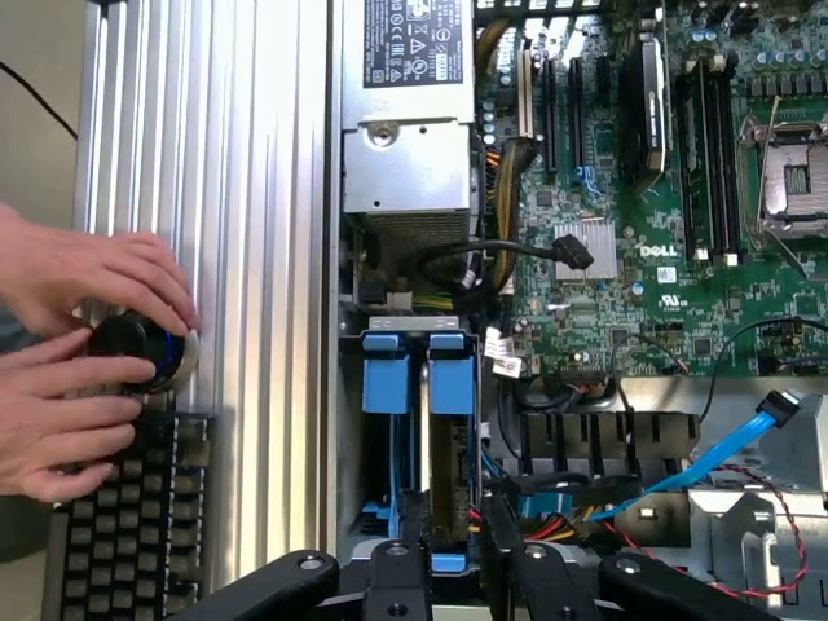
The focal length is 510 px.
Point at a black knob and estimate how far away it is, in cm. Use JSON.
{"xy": [133, 335], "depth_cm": 37.9}
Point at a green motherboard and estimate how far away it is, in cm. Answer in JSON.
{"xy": [670, 296], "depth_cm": 37.6}
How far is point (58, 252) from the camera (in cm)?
36.0
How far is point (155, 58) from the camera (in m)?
0.463
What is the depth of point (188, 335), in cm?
41.5
